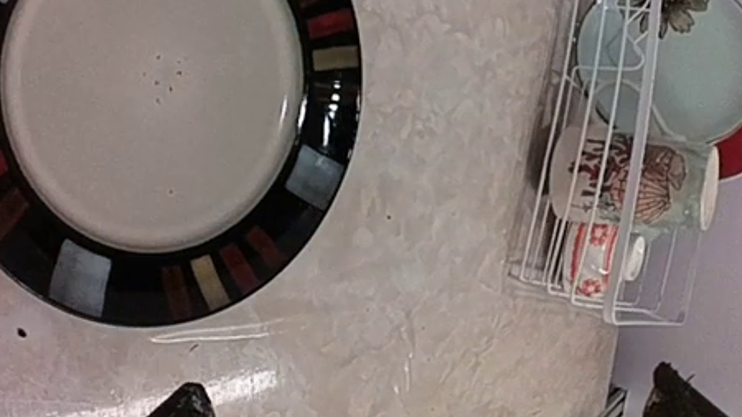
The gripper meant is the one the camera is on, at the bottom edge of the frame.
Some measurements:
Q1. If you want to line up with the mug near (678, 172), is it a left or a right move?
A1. right

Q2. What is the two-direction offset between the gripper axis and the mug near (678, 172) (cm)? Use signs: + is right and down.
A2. 21.0, 14.4

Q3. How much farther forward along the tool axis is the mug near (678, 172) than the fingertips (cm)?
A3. 32.0

